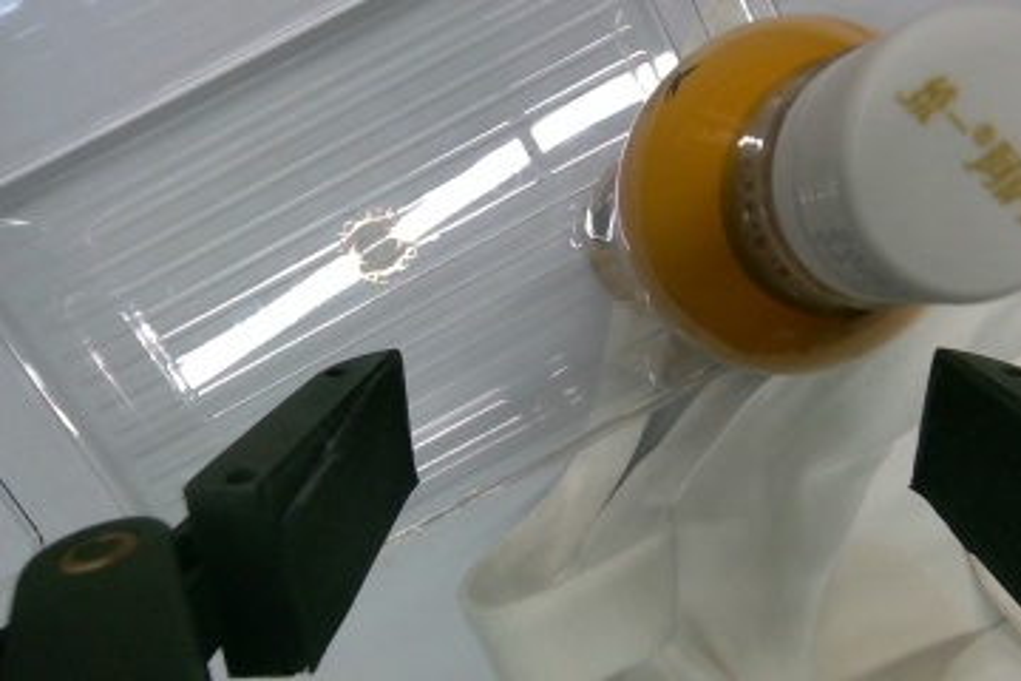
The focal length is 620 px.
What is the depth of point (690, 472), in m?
0.161
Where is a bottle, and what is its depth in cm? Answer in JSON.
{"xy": [857, 180], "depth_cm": 6.2}
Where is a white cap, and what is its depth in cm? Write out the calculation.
Position in the image: (940, 157)
Edge pixels: (881, 38), (1008, 291)
Span in the image = √((1008 − 881)² + (291 − 38)²) = 283 px
Real span ≈ 2.9 cm
Depth = focal length × real span ÷ span in the image = 620 × 2.9 ÷ 283 = 6.4 cm
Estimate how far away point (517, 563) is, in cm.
19.0
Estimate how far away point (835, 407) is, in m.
0.175
